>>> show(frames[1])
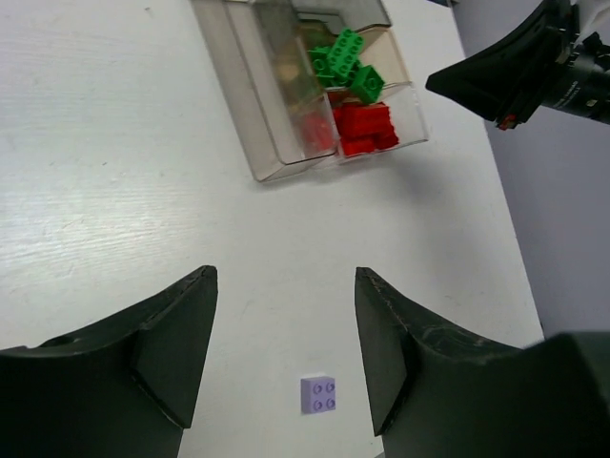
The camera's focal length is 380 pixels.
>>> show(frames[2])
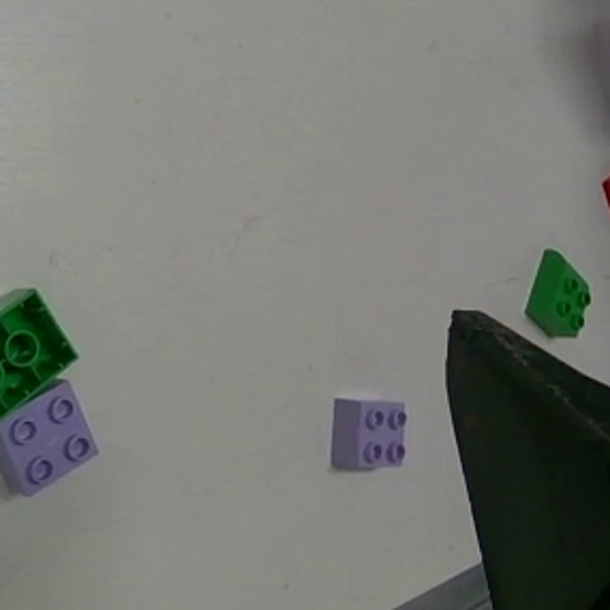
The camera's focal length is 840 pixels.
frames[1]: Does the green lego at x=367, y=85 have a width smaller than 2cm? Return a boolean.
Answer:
False
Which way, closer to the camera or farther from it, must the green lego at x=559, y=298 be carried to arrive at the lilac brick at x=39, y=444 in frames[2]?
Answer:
closer
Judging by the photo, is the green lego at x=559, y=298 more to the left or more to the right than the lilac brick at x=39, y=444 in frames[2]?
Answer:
right
